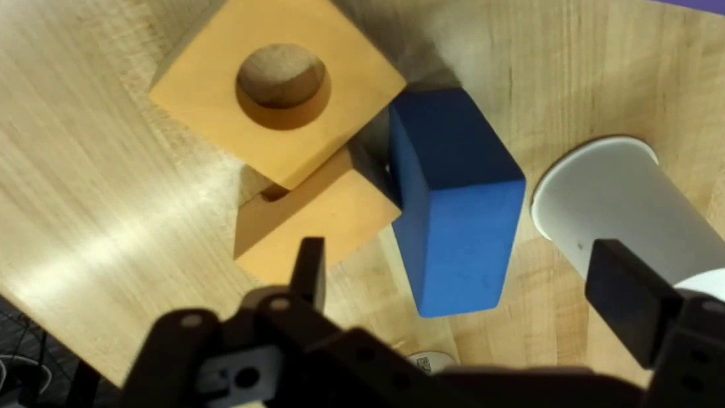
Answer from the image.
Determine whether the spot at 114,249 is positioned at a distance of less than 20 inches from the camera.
Yes

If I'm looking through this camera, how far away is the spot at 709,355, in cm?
Approximately 8.9 centimeters

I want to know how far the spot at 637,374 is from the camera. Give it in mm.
Approximately 481 millimeters

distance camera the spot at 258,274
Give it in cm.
Approximately 23.9 centimeters

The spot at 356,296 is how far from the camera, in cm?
Approximately 32.4 centimeters

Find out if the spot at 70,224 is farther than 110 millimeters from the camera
Yes

